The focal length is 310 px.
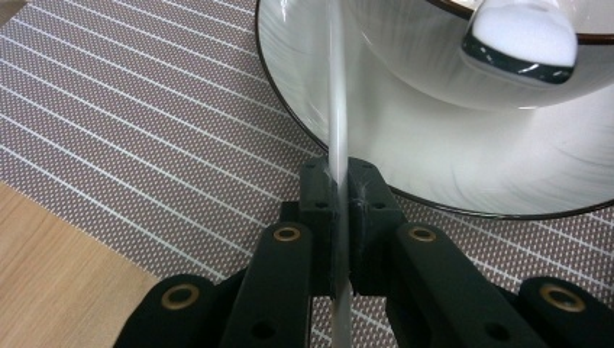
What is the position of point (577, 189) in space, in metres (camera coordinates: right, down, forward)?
(0.093, 0.005, 0.107)

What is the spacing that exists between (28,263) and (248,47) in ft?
0.460

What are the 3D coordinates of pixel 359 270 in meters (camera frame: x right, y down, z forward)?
(0.014, 0.025, 0.081)

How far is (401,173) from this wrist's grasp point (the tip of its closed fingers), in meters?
0.030

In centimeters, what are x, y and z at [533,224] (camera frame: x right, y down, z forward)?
(9.2, 2.0, 12.6)

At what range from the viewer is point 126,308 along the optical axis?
12.1 centimetres

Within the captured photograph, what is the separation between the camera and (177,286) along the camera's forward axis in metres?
0.060

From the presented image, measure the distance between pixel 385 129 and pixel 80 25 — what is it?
0.184 m

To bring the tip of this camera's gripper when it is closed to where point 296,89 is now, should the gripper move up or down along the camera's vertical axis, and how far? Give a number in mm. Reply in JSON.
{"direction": "up", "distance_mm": 40}

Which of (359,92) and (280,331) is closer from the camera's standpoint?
(280,331)

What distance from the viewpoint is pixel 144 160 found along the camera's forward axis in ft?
0.476

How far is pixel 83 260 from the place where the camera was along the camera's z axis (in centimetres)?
12.9

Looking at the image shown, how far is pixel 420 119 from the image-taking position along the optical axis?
0.137m

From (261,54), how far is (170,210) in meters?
0.076

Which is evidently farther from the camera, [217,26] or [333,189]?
[217,26]

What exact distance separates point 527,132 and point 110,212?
182mm

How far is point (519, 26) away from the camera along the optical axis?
2.04 inches

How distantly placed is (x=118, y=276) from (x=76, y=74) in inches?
4.46

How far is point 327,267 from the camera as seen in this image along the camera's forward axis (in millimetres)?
81

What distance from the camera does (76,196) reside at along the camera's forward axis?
0.140 meters

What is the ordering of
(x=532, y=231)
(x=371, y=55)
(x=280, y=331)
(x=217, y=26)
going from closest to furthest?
(x=280, y=331) → (x=532, y=231) → (x=371, y=55) → (x=217, y=26)

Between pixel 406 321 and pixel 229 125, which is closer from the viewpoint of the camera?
pixel 406 321

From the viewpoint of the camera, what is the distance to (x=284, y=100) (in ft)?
0.375

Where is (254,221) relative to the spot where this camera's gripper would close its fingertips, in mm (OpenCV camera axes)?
(-32, 13, 19)

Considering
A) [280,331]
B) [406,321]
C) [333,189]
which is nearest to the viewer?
[280,331]

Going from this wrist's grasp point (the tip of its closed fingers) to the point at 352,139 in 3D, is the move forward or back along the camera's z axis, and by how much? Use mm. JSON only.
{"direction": "forward", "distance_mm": 22}
